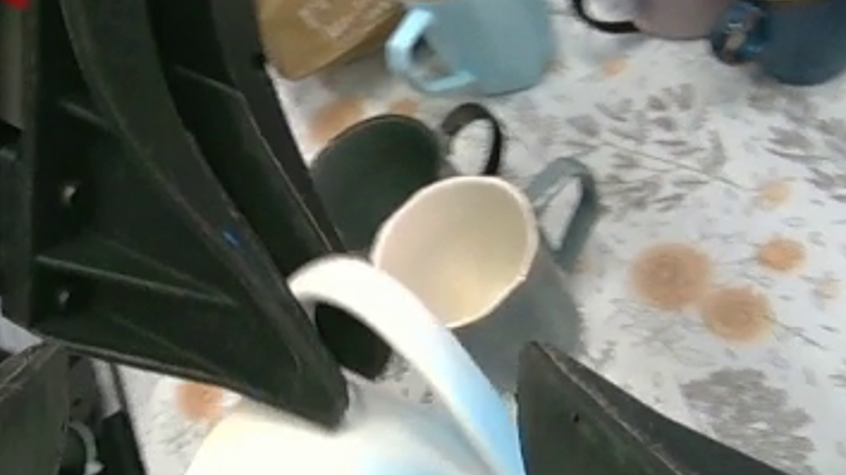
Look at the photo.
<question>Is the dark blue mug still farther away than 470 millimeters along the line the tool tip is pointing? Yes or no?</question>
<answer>No.</answer>
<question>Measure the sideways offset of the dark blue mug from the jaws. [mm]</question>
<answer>252 millimeters right.</answer>
